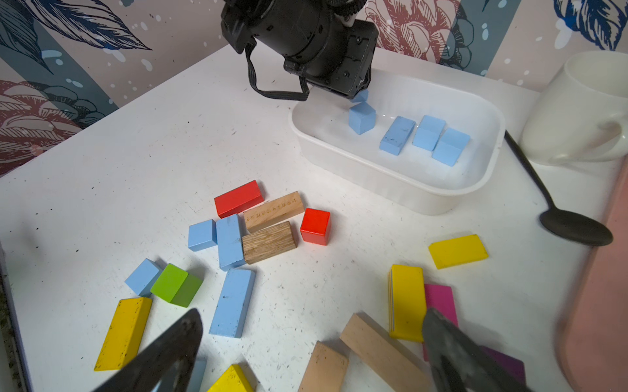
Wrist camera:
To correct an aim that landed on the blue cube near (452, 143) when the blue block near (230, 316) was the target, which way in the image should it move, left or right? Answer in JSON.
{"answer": "left"}
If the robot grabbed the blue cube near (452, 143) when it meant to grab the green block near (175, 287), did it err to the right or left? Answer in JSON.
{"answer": "right"}
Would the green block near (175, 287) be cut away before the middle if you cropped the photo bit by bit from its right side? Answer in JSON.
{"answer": "no"}
